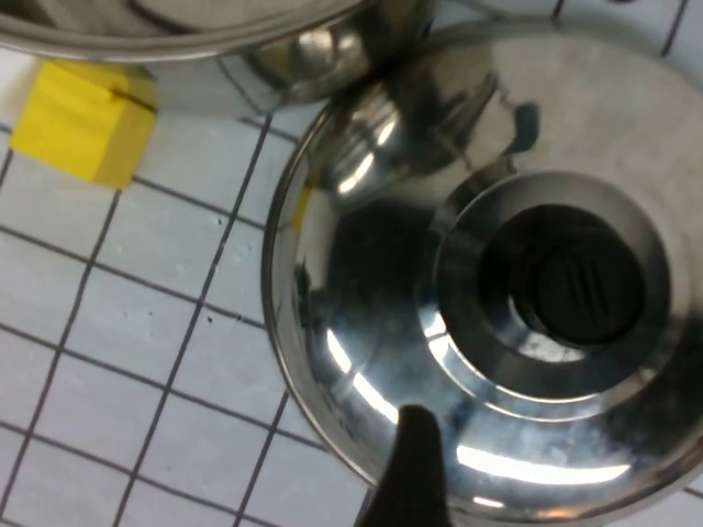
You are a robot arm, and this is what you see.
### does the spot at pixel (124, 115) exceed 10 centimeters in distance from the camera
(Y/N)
Y

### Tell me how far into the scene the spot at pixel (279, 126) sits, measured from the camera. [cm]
roughly 28.3 centimeters

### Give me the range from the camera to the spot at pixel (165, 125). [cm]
roughly 28.2 centimeters

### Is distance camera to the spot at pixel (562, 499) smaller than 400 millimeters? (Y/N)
Y

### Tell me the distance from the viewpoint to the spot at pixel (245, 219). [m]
roughly 0.283 meters

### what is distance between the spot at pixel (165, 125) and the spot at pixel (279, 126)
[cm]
roughly 4.8 centimeters

